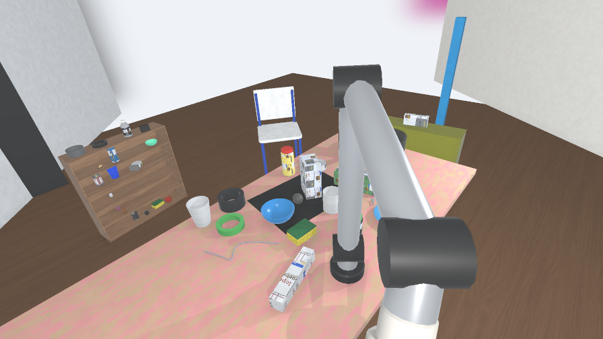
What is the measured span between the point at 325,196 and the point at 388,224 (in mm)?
785

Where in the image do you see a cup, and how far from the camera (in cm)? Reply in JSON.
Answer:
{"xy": [200, 213], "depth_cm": 107.6}

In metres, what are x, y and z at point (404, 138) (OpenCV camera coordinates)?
(0.518, -0.157, 1.468)

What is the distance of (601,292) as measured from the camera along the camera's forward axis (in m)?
1.809

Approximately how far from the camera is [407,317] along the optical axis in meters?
0.317

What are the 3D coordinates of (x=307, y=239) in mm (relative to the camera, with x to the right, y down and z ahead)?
(20, 245, 1028)

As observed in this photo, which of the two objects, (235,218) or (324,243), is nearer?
(324,243)

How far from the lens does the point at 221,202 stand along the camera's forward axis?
3.841 feet

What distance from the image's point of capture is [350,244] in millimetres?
806

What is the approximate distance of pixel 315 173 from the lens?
117.2 centimetres

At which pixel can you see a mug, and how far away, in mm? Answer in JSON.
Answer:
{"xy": [330, 201], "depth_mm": 1111}

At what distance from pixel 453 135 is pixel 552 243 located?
1115mm

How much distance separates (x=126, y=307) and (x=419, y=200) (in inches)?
35.00

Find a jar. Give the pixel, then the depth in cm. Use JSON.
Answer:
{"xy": [287, 161], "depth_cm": 134.6}

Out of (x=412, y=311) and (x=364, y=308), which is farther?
(x=364, y=308)

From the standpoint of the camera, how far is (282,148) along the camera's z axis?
4.426ft

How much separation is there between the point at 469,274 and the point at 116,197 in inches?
108.56

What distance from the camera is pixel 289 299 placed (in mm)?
824

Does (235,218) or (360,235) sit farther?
(235,218)

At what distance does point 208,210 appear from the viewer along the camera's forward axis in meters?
1.101
